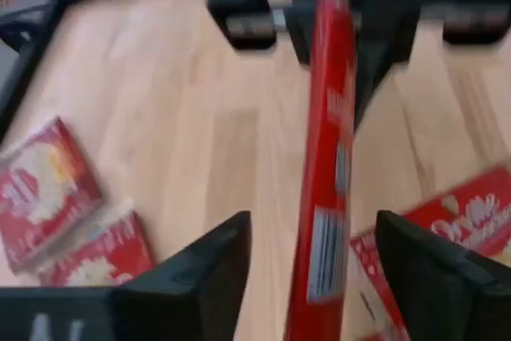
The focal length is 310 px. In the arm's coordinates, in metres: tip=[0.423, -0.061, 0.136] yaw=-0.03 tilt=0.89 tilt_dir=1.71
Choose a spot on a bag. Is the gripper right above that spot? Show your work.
Bag: pixel (325, 162)
Spot straight below the gripper: (316, 226)
Gap right in the image ≈ 0.007 m
Gap up in the image ≈ 0.012 m
Image right, in the arm's axes = (cos(yaw), sin(yaw)) = (cos(-0.03), sin(-0.03)) = (1.000, -0.030)
Image up, in the arm's axes = (-sin(yaw), cos(yaw)) = (0.030, 1.000)
Move = gap right × image right + gap up × image up = 0.007 × (1.000, -0.030) + 0.012 × (0.030, 1.000) = (0.007, 0.012) m
Goal = tip + move = (0.423, -0.061) + (0.007, 0.012) = (0.430, -0.049) m
Length of the move = √(0.007² + 0.012²) = 0.014 m
Lined up (within 0.02 m)? 0.014 < 0.02, so yes
